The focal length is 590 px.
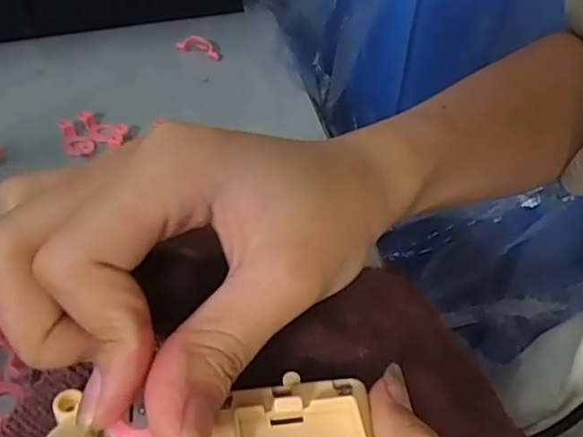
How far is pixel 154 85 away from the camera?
408 mm

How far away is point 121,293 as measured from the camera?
0.444 feet

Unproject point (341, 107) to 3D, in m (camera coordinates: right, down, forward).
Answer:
(0.037, -0.080, 0.421)

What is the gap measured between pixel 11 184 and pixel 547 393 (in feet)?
2.23

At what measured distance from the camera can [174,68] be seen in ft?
1.39

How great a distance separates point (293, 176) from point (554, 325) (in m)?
0.64

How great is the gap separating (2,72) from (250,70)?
0.17m

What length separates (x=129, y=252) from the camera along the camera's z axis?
0.14 metres

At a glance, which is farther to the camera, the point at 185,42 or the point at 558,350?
the point at 558,350

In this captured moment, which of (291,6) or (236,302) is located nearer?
(236,302)

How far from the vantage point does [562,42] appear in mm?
295

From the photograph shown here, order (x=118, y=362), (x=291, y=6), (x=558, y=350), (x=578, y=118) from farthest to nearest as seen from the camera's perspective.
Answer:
1. (x=558, y=350)
2. (x=291, y=6)
3. (x=578, y=118)
4. (x=118, y=362)

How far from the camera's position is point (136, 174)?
13.8 cm

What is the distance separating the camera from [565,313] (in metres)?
0.69

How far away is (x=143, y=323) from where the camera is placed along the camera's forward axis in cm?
13.8

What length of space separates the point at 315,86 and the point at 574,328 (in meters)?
0.48

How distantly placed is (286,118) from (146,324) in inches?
10.35

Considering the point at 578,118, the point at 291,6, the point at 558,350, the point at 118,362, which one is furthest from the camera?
the point at 558,350

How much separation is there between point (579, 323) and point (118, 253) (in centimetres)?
68.0

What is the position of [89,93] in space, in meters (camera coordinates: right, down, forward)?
(-0.138, -0.086, 0.398)

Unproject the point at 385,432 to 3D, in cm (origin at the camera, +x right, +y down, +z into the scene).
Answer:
(2.3, 5.3, 14.9)

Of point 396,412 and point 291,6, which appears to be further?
point 291,6

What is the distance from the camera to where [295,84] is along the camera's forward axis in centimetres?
39.8
